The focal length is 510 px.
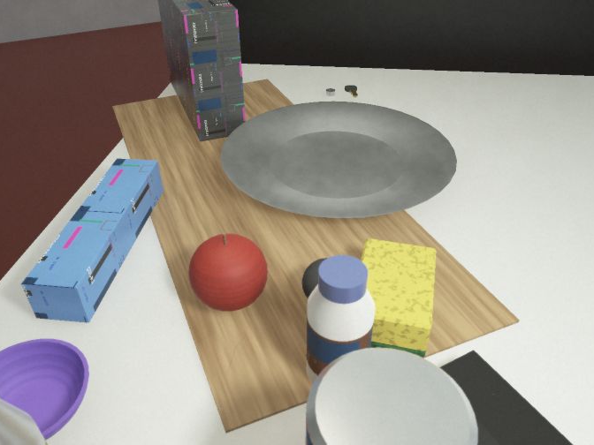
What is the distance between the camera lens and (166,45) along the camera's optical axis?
75.0cm

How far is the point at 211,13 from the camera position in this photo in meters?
0.56

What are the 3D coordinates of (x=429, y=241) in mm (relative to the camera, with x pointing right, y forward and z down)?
(124, 487, 18)

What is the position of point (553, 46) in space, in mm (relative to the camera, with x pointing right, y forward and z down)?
(435, 885, -299)

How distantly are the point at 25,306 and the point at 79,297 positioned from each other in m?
0.07

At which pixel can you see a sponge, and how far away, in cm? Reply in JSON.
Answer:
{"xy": [400, 294], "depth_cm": 38.4}

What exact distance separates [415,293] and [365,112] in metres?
0.35

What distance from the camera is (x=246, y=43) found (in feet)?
3.12

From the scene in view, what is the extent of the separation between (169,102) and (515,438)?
618mm

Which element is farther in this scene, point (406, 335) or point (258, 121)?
point (258, 121)

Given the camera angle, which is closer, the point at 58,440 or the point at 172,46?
the point at 58,440

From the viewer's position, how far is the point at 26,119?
94.96 inches

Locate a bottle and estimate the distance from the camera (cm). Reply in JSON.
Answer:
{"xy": [338, 313], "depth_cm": 31.1}

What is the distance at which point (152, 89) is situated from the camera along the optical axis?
268.7 cm

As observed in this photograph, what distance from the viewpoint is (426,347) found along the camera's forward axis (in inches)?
14.70

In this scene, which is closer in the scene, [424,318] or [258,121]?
[424,318]

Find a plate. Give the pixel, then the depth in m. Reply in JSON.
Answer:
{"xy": [338, 159], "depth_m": 0.602}

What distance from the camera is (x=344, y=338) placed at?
318 mm

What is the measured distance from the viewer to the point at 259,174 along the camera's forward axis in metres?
0.57

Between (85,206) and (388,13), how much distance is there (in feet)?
2.12

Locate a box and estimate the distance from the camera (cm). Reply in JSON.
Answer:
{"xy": [94, 243], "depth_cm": 42.4}
